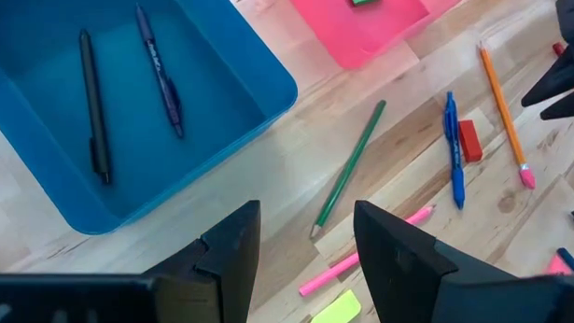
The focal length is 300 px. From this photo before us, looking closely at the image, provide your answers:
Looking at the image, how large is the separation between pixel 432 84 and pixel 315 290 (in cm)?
28.1

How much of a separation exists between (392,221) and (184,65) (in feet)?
0.885

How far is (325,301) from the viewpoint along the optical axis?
0.274 meters

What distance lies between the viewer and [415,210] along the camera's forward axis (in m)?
0.323

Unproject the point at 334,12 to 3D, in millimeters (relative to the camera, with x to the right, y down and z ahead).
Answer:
(55, -172, 350)

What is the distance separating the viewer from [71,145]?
25.2cm

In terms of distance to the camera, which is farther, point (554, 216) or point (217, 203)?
point (554, 216)

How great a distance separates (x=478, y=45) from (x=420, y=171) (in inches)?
8.54

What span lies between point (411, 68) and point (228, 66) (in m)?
0.222

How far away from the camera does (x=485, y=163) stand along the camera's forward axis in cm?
36.3

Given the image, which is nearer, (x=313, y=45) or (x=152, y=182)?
(x=152, y=182)

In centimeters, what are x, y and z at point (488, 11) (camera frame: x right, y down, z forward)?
(29.0, -21.6, 43.4)

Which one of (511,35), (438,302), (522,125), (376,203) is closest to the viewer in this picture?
(438,302)

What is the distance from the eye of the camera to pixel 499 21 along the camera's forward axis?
1.428ft

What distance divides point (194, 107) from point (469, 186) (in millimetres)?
316

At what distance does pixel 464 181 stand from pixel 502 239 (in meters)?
0.077

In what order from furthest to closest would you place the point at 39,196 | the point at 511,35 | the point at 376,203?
the point at 511,35 > the point at 376,203 > the point at 39,196

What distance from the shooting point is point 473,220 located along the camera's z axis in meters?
0.338

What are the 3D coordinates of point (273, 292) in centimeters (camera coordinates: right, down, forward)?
(-1.2, 11.6, 26.5)

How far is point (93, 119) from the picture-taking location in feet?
0.835

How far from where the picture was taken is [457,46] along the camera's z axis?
0.401 metres

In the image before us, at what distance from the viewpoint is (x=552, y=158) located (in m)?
0.393

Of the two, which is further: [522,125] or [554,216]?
[522,125]
